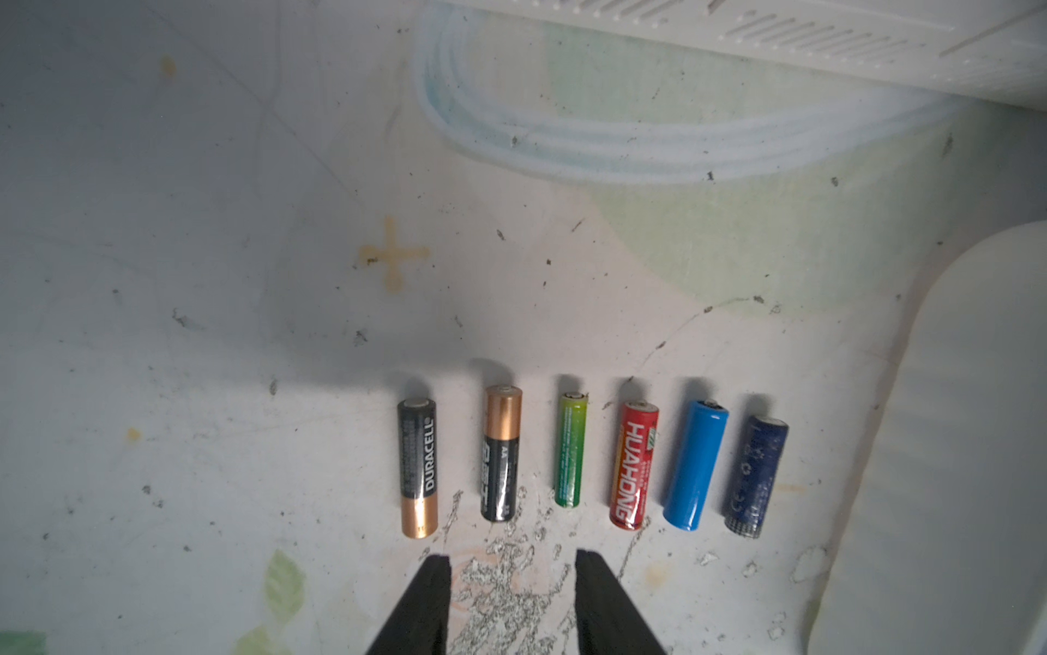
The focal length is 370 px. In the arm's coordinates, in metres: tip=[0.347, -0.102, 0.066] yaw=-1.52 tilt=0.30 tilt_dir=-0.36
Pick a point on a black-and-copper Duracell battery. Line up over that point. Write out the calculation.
Black-and-copper Duracell battery: at (503, 397)
Spot straight below the gripper: (500, 469)
Gap right in the image ≈ 0.001 m
Gap up in the image ≈ 0.026 m
Image right, in the arm's axes = (cos(yaw), sin(yaw)) = (cos(-1.52), sin(-1.52)) = (0.051, -0.999)
Image up, in the arm's axes = (-sin(yaw), cos(yaw)) = (0.999, 0.051)
Move = gap right × image right + gap up × image up = 0.001 × (0.051, -0.999) + 0.026 × (0.999, 0.051) = (0.026, 0.000) m
Goal = tip + move = (0.347, -0.102) + (0.026, 0.000) = (0.373, -0.102) m
Distance to move = √(0.026² + 0.000²) = 0.026 m
Lined up to begin with (within 0.02 m)? 0.026 ≥ 0.02, so no
